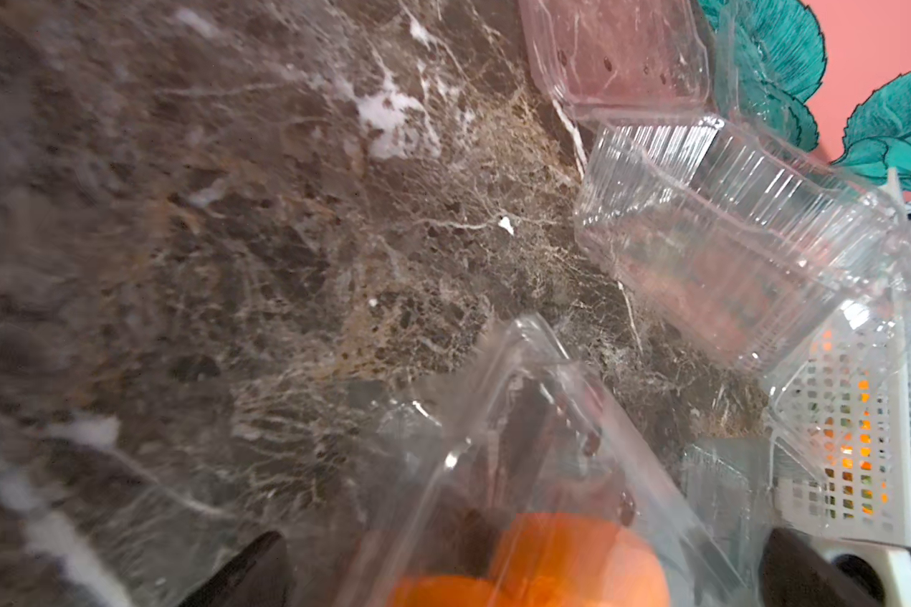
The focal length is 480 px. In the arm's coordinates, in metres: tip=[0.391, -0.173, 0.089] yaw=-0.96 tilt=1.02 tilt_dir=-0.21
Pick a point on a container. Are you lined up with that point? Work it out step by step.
Container: pixel (616, 51)
Where the gripper would land if it went straight down: (334, 492)
Offset right in the picture: about 0.158 m
Offset up in the picture: about 0.203 m
Picture right, in the arm's axes = (cos(yaw), sin(yaw)) = (cos(-0.96), sin(-0.96)) = (0.574, -0.819)
Picture up, in the arm's axes = (-sin(yaw), cos(yaw)) = (0.819, 0.574)
Move = offset right * picture right + offset up * picture up = 0.158 * (0.574, -0.819) + 0.203 * (0.819, 0.574) = (0.257, -0.013) m
New position = tip + move = (0.391, -0.173) + (0.257, -0.013) = (0.648, -0.186) m
Length of the move = sqrt(0.257^2 + (-0.013)^2) = 0.257 m
Lined up (within 0.02 m)? 0.257 >= 0.02, so no
